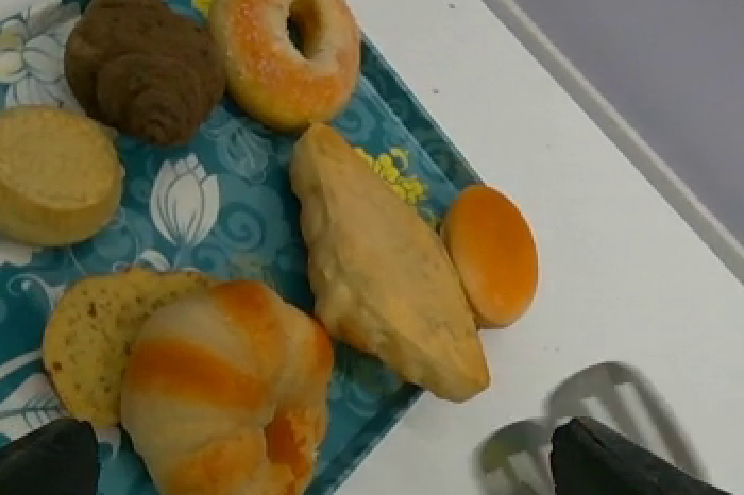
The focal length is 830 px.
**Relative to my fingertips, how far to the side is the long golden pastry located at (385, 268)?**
2.0 cm to the right

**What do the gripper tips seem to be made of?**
Black rubber or plastic

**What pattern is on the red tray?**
The tray is teal rather than red, and it has a floral pattern with swirls.

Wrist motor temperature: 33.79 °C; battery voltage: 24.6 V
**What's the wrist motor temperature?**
The wrist motor temperature is 33.79 °C.

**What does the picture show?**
Several bread- and pastry-like items, real or imitation, sit on and beside a floral teal tray on a white surface, with dark gripper tips at the bottom edge.

